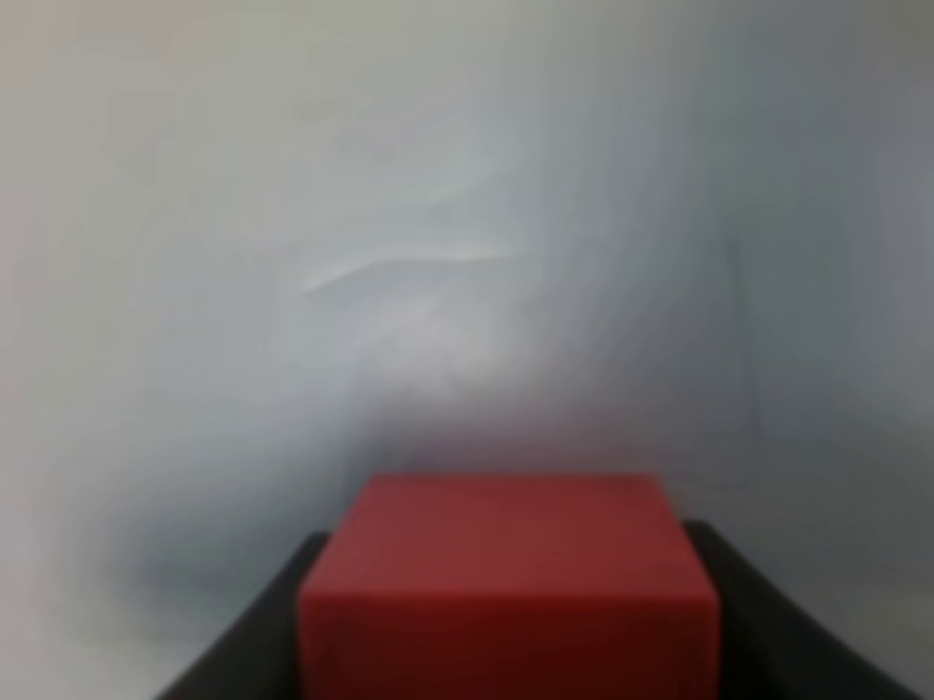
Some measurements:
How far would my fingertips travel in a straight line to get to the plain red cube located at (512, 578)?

17 millimetres

